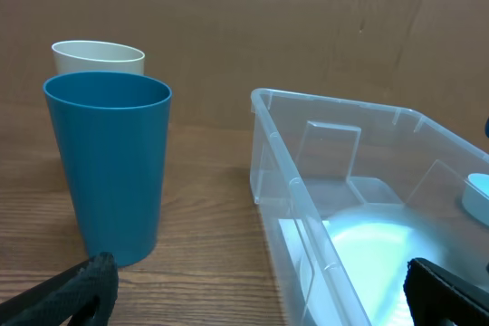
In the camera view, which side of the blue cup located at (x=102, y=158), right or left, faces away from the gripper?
Left

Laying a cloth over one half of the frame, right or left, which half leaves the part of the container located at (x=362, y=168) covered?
Right

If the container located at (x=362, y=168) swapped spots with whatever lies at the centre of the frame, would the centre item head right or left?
Right

